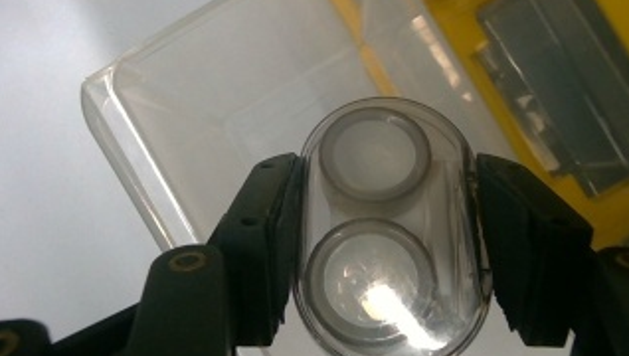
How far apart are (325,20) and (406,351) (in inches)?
10.20

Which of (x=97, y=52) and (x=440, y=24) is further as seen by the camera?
(x=97, y=52)

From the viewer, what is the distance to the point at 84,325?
29.2 cm

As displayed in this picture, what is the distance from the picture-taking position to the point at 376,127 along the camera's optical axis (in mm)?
88

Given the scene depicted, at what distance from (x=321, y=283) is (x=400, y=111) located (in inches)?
1.54

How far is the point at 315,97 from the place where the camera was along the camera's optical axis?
292 mm

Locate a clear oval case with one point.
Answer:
(388, 238)

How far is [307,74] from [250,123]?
5.1cm

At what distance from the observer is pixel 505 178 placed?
83mm

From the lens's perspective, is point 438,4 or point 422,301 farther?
point 438,4

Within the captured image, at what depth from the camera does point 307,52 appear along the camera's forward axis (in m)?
0.293

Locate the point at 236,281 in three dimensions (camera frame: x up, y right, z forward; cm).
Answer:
(-1.8, -1.3, 7.4)

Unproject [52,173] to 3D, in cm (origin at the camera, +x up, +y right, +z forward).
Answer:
(0.3, -17.2, 29.7)

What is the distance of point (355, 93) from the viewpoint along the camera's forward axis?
29.0 cm

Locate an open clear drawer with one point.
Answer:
(190, 109)

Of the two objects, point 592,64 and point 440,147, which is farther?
point 592,64

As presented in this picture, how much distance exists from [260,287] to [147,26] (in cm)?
27.5

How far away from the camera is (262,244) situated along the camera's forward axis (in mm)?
72

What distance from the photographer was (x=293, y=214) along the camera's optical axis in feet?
0.290
